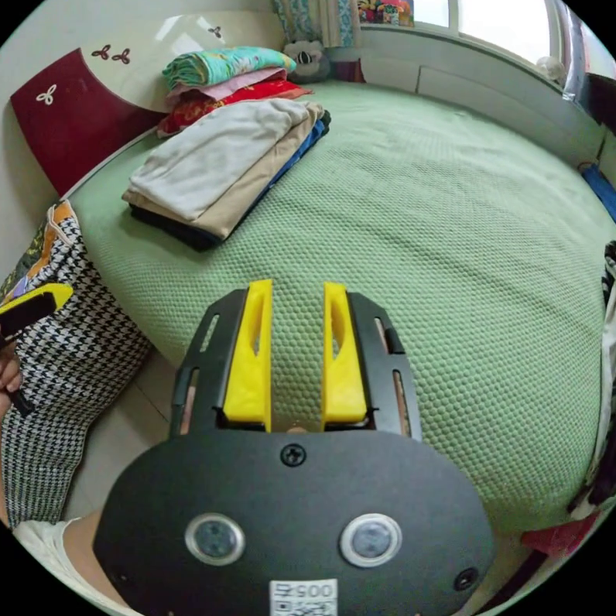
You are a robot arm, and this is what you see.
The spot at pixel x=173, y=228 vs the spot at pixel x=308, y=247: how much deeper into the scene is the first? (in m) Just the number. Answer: 0.036
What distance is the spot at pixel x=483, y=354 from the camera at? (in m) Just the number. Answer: 0.157
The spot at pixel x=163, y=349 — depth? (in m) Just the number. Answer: 0.230
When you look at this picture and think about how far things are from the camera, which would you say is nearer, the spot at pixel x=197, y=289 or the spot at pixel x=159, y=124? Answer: spot at pixel x=197, y=289
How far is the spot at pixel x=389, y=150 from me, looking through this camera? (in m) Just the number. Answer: 0.324
